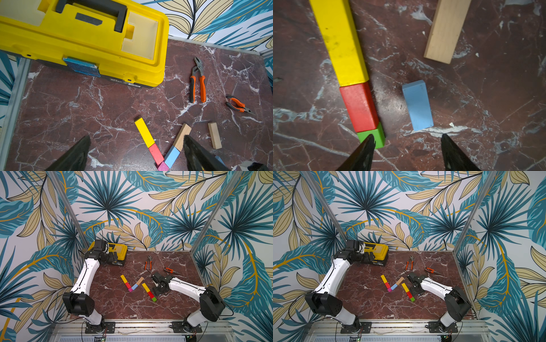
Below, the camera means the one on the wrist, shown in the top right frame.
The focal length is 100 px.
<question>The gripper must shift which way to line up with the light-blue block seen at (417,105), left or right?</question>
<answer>It's right for the light-blue block seen at (417,105).</answer>
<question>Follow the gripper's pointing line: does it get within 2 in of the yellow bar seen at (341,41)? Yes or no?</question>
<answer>No.</answer>
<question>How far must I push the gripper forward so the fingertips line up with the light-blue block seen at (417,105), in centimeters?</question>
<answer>3.6 cm more.</answer>
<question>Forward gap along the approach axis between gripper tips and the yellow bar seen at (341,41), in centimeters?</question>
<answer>It's 4.4 cm.</answer>
